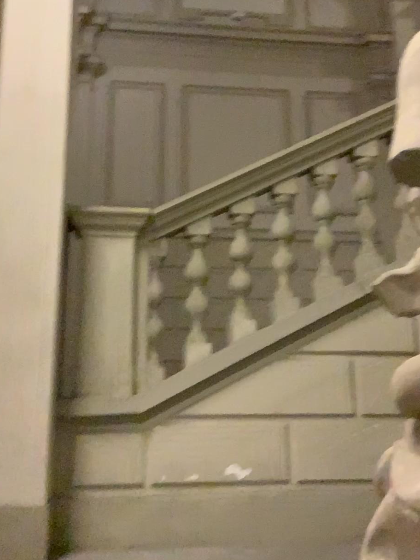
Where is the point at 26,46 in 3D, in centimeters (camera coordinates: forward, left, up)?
(338, 87, 109)

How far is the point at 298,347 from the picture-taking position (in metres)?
3.67

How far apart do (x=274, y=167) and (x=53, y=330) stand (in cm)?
141

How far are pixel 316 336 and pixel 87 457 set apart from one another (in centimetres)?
122

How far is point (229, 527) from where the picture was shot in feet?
11.4

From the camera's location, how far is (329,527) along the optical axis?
3515mm

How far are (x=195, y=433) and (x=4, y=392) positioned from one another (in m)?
0.92

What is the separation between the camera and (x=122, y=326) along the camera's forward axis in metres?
3.62

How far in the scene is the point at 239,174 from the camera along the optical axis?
12.5ft

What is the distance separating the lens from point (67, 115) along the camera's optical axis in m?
3.54

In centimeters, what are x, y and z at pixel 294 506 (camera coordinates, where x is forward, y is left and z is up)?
(353, -39, -104)

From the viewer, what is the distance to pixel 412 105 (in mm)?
2264

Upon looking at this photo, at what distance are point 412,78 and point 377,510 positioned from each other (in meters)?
1.30

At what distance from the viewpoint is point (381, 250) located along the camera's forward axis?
12.6 ft

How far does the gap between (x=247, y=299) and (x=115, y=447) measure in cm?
95

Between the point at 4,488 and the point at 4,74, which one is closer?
the point at 4,488

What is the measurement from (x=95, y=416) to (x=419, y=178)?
1.95 metres

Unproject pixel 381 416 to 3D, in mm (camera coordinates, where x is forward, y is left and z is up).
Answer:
(3659, -833, -658)

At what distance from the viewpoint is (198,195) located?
378 cm
